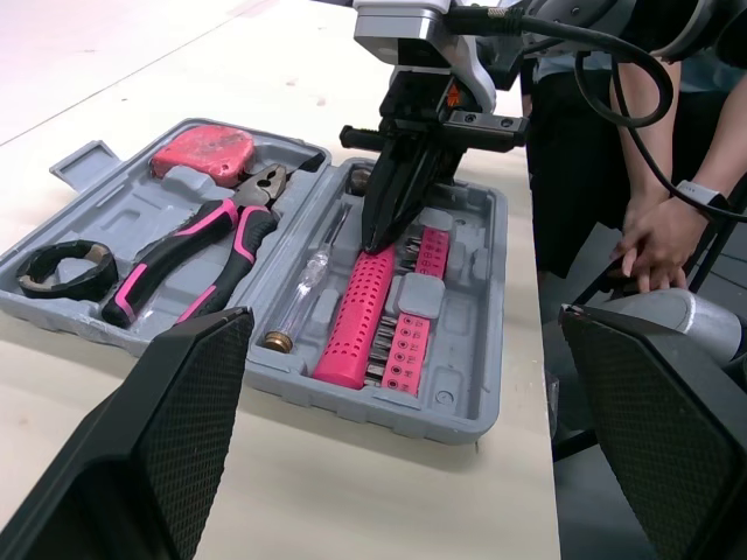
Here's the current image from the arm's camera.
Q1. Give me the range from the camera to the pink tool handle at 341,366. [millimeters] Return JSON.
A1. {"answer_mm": 204}

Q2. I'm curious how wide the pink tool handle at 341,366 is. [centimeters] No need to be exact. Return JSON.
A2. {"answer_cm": 2}

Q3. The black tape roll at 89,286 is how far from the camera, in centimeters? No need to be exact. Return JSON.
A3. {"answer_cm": 23}

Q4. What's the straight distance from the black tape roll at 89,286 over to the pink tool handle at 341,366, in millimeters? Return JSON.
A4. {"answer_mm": 133}

